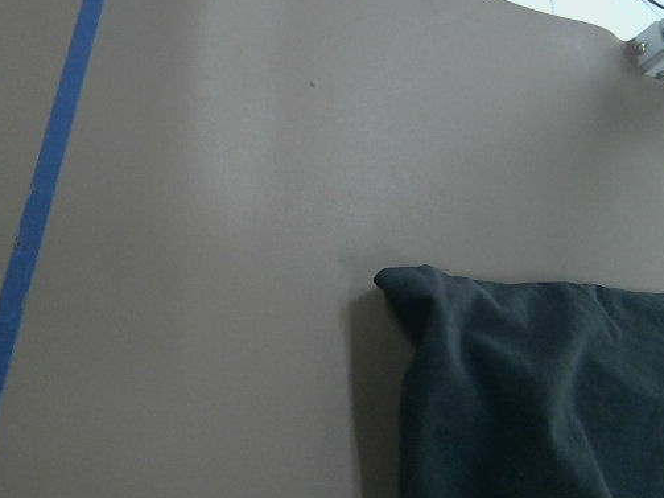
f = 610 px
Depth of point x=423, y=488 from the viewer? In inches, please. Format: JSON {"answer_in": 10.6}
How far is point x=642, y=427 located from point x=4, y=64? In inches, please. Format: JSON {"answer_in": 14.5}
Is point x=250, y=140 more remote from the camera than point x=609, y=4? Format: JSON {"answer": false}
